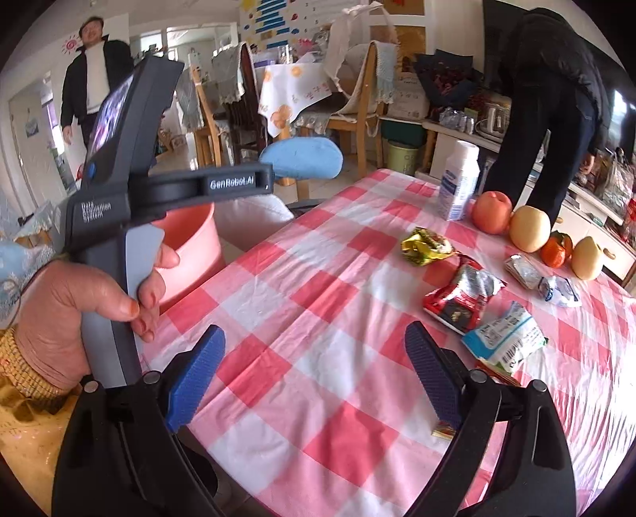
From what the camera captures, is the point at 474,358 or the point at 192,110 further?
the point at 192,110

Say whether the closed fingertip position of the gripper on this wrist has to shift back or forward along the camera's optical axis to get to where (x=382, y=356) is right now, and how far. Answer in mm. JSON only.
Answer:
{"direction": "forward", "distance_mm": 69}

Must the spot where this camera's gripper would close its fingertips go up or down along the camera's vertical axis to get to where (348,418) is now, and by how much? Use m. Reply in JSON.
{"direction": "down", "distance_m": 0.086}

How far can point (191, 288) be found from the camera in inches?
10.96

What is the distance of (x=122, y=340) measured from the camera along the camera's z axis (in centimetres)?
13.1

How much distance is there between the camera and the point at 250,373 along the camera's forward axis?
0.190 meters

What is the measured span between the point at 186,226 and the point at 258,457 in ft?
1.128

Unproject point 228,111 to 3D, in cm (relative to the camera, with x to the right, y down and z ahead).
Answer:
(-56.2, -96.2, 130.3)

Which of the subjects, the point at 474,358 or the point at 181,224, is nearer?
the point at 474,358

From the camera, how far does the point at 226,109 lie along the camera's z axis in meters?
1.290

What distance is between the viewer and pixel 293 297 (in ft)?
0.828

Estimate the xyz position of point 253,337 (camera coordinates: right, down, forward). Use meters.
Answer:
(-0.058, 0.073, 0.218)

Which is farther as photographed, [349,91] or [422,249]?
[349,91]

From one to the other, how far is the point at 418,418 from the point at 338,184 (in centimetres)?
139.9

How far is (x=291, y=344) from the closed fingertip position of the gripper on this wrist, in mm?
94

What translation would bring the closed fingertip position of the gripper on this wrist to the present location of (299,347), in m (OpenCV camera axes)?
(-0.015, 0.042, 0.080)

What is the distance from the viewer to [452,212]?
345 millimetres

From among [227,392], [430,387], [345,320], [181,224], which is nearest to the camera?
[430,387]

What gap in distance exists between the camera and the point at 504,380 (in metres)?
0.149

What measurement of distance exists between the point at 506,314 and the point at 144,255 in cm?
33.4

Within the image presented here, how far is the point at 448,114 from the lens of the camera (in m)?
0.986

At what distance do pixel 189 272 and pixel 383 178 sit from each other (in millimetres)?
407

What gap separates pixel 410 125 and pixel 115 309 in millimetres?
1545

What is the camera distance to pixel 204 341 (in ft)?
0.301

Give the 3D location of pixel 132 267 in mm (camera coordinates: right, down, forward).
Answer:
(-125, 5, 133)

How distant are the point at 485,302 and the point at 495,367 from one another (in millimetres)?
80

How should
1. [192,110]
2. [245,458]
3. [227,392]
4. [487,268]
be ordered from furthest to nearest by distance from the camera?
[192,110] → [487,268] → [227,392] → [245,458]
